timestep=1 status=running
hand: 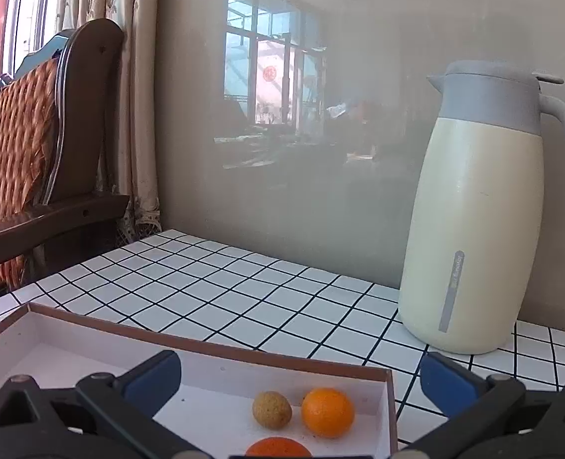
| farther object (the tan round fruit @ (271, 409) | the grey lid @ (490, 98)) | the grey lid |
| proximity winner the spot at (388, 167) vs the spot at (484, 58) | the spot at (484, 58) |
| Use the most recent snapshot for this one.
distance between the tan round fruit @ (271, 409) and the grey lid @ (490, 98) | 29.9 cm |
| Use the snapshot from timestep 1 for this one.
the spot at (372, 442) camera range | 21.6 cm |
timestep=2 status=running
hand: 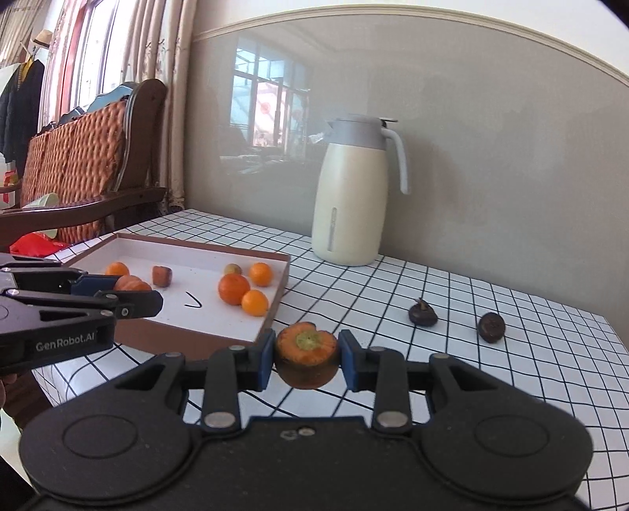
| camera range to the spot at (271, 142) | 67.6 cm |
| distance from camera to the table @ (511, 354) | 31.8 cm |
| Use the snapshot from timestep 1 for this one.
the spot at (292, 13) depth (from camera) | 48.0 cm |
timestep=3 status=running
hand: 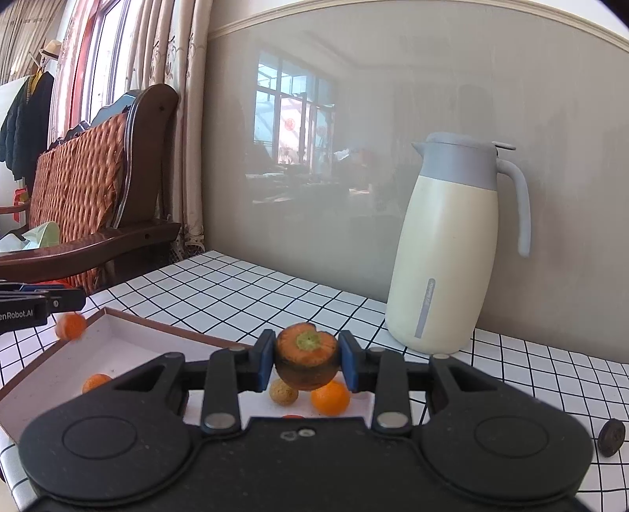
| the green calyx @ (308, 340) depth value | 12.9 cm |
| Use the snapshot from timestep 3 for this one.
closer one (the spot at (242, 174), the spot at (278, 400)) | the spot at (278, 400) |
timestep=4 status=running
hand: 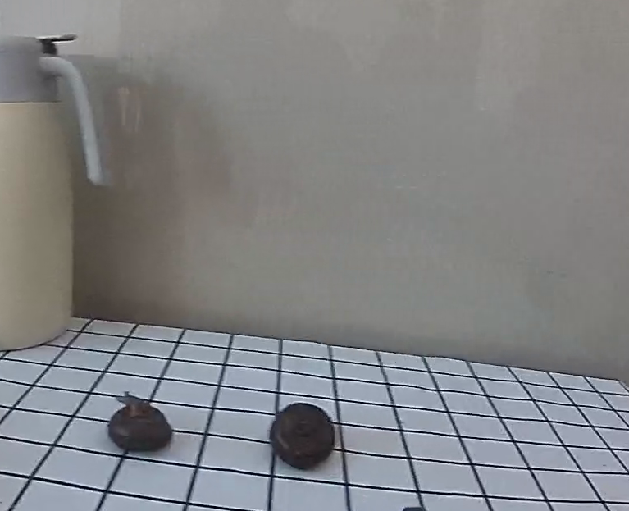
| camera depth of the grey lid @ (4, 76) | 44.2 cm |
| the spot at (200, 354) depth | 53.2 cm |
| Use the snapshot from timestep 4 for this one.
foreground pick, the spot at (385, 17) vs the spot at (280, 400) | the spot at (280, 400) |
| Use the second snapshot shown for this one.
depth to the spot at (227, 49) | 63.3 cm |
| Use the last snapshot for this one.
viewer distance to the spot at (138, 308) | 61.4 cm |
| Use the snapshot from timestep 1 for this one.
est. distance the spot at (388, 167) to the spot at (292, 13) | 26.9 cm |
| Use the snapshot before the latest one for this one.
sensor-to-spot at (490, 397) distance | 5.8 cm |
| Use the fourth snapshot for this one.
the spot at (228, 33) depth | 56.6 cm |
